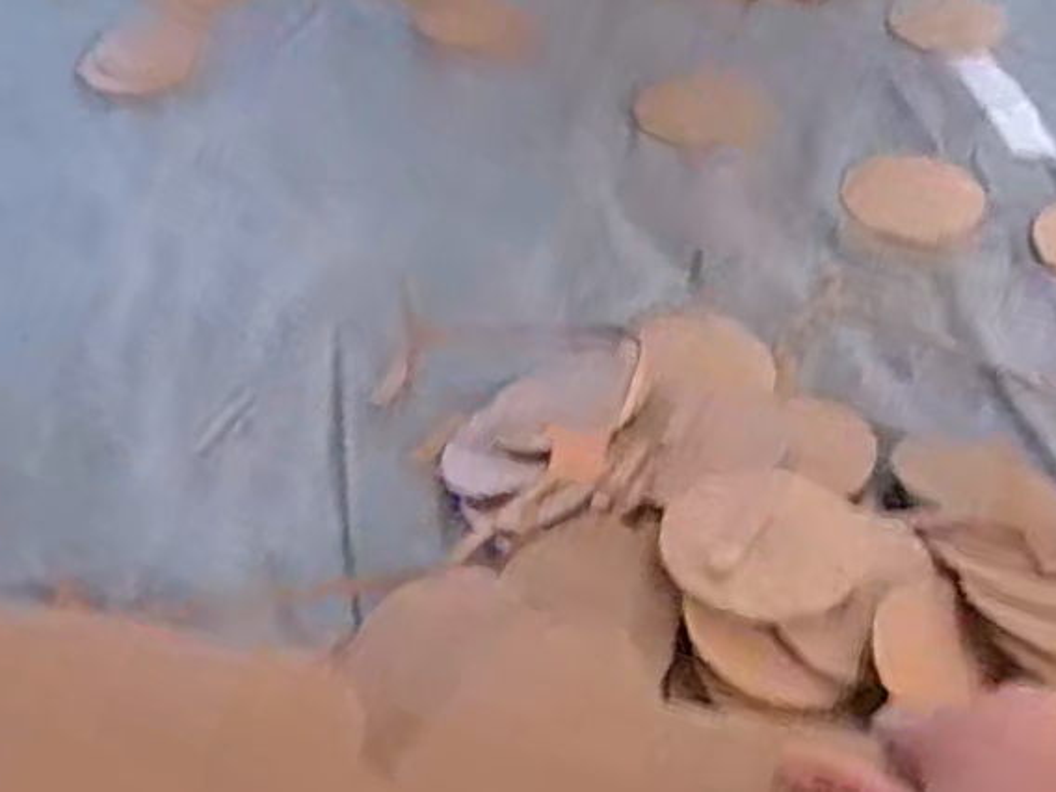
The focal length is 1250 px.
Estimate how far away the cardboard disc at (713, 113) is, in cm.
168.2
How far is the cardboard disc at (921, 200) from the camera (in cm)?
153.2
